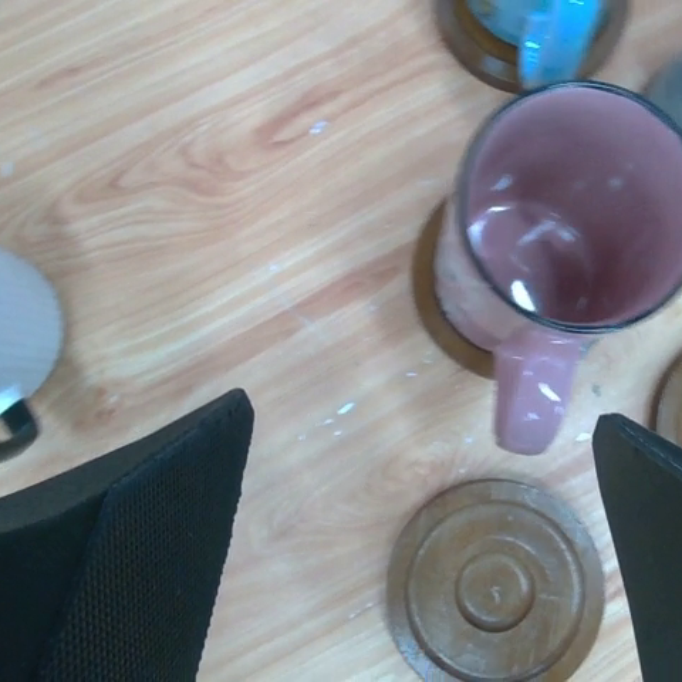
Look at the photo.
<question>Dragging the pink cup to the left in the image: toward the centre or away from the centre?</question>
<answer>Toward the centre</answer>
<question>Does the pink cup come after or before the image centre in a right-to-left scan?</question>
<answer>Before</answer>
